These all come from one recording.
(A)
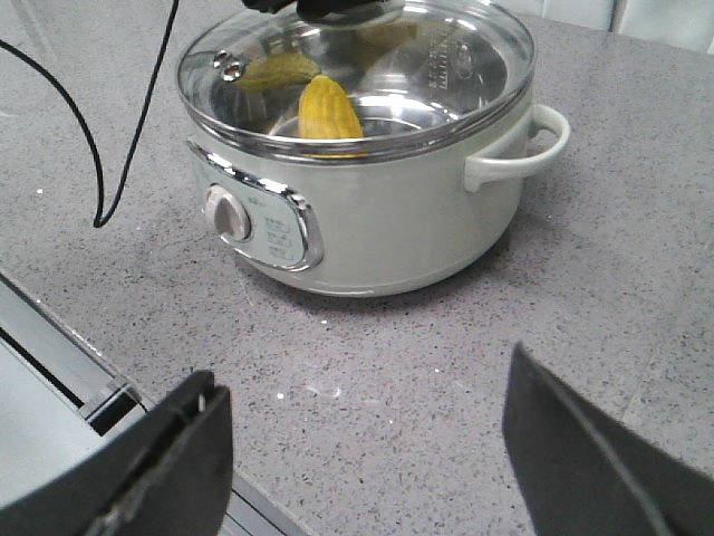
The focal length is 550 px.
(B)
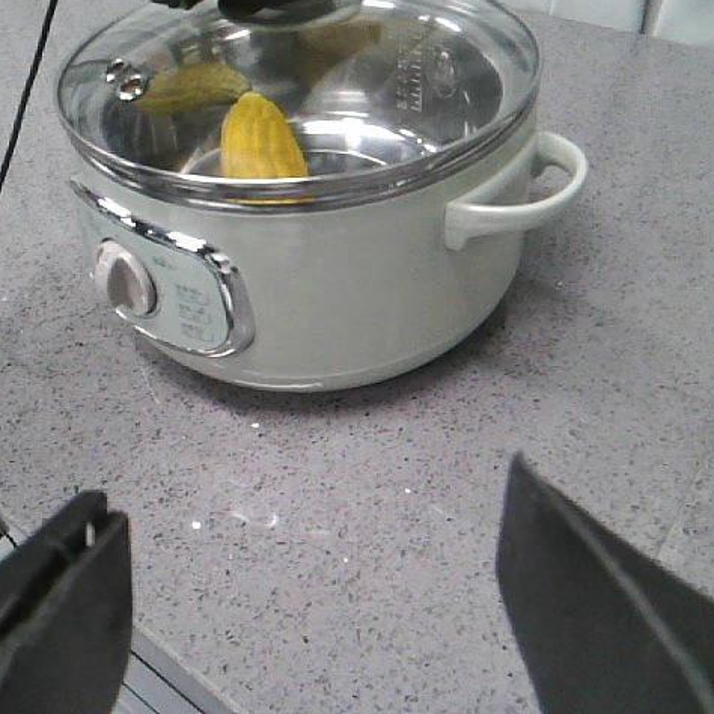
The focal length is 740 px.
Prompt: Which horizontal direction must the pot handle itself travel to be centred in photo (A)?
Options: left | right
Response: left

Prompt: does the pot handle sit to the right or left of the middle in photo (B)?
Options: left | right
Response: right

